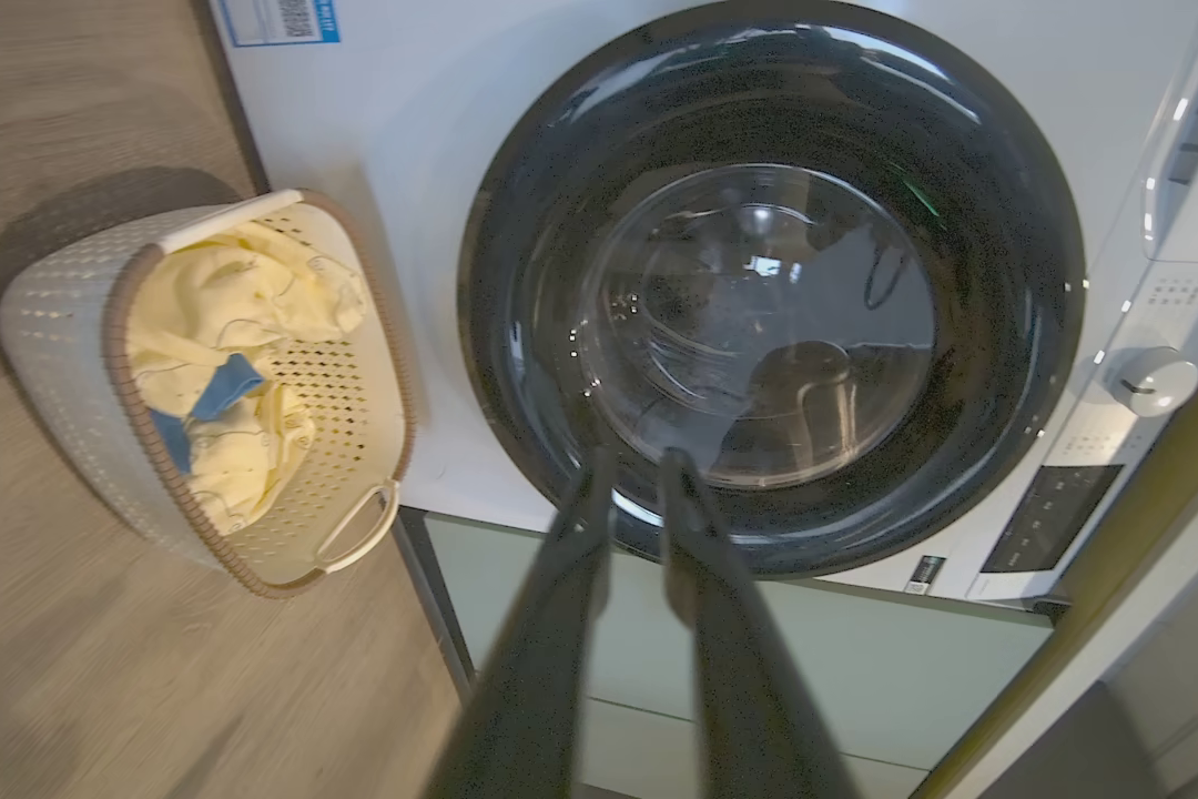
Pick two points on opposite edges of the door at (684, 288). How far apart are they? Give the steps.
Real size ≈ 45.7 cm
Endpoints: (460, 288), (1080, 288)
Size in pixels = 1080 − 460 = 620 px
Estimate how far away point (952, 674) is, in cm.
65.0
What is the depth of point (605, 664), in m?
0.833
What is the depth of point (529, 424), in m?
0.510
